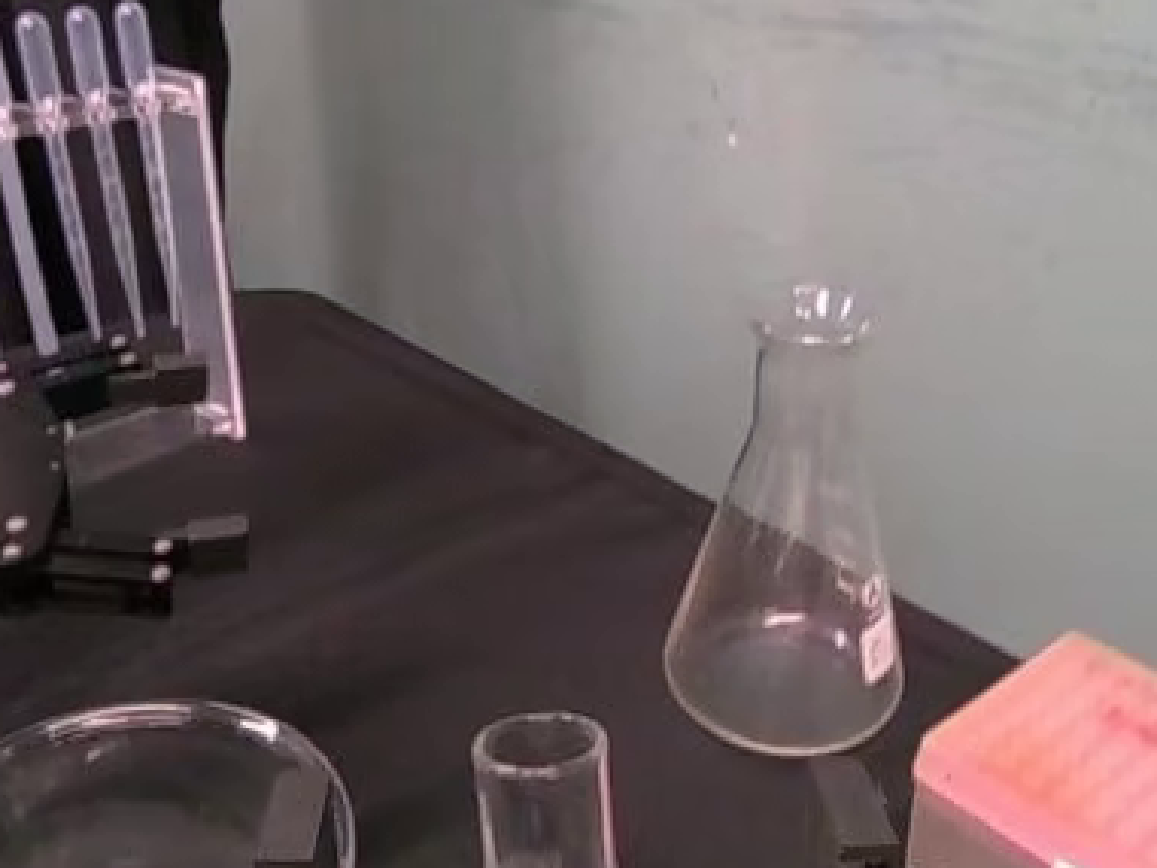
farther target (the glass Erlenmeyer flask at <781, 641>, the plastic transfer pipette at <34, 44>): the plastic transfer pipette
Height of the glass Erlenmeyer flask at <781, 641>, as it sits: 0.155 m
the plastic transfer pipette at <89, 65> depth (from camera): 0.545 m
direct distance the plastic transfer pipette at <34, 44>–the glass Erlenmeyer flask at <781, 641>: 0.401 m
